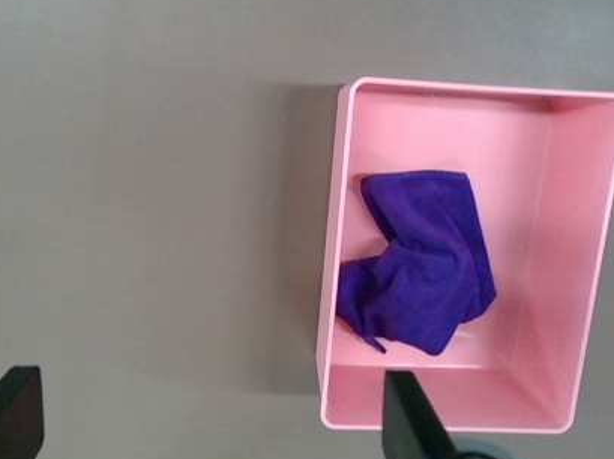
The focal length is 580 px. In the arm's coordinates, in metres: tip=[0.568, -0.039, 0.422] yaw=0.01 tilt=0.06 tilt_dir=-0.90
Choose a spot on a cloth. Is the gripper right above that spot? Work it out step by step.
Cloth: at (409, 296)
Where the gripper would land: (227, 164)
Error right in the picture ≈ 0.174 m
Error up in the picture ≈ -0.126 m
Picture right, in the arm's axes = (cos(yaw), sin(yaw)) = (cos(0.01), sin(0.01)) = (1.000, 0.010)
Picture up, in the arm's axes = (-sin(yaw), cos(yaw)) = (-0.010, 1.000)
Move = error right × picture right + error up × picture up = 0.174 × (1.000, 0.010) + (-0.126) × (-0.010, 1.000) = (0.175, -0.124) m
Target = tip + move = (0.568, -0.039) + (0.175, -0.124) = (0.743, -0.163) m
Distance to move = √(0.175² + (-0.124)²) = 0.214 m
Lined up (within 0.02 m)? 0.214 ≥ 0.02, so no
